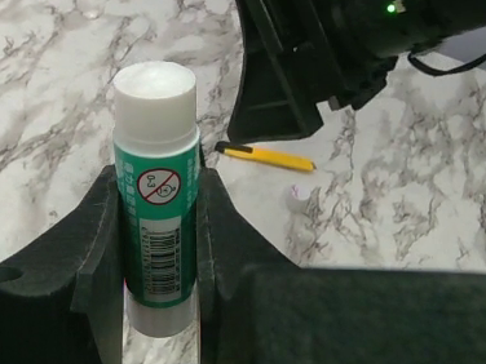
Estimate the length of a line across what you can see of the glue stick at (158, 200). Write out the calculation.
Real span ≈ 1.6 cm
Opposite edges: (123, 200), (194, 200)
Span in the image = 194 - 123 = 71 px
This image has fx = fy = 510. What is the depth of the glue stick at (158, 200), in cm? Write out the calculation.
Distance from the camera = focal length × real span / span in the image = 510 × 1.6 / 71 = 11.5 cm
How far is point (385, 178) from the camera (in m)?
0.538
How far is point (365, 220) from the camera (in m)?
0.501
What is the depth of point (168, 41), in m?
0.651
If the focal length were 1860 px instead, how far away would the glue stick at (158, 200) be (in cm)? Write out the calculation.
Distance from the camera = focal length × real span / span in the image = 1860 × 1.6 / 71 = 41.9 cm
